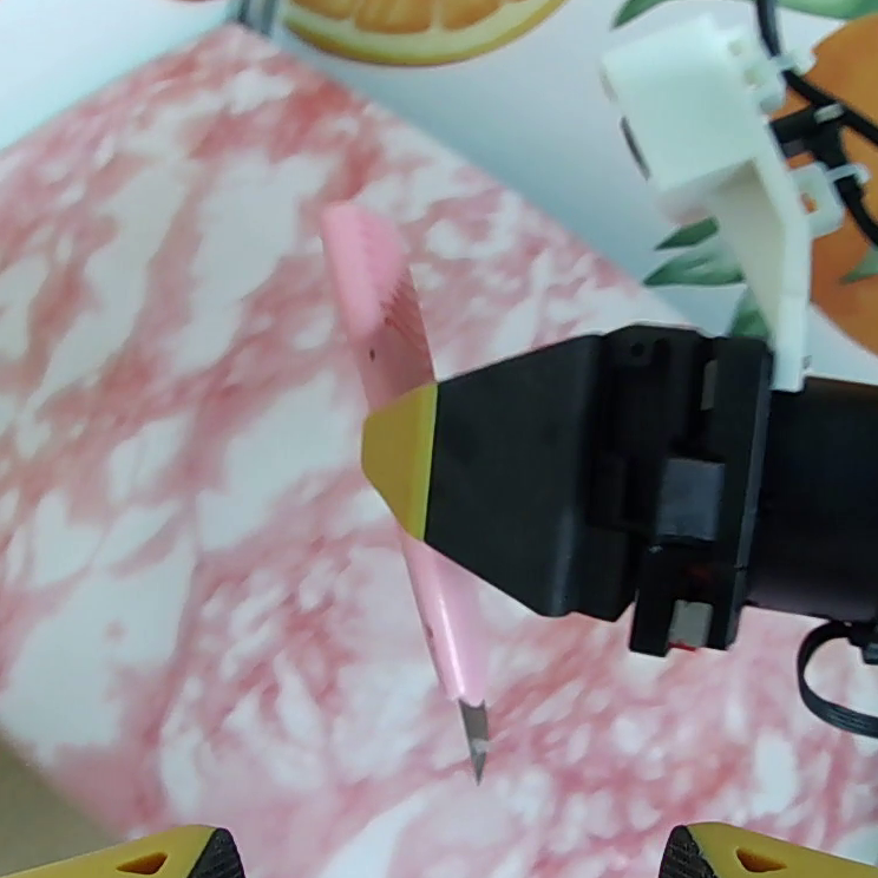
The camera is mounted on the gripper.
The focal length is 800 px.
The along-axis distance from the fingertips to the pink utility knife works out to 16.3 cm.
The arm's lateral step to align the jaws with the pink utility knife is 1.2 cm to the left.
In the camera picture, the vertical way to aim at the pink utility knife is up.
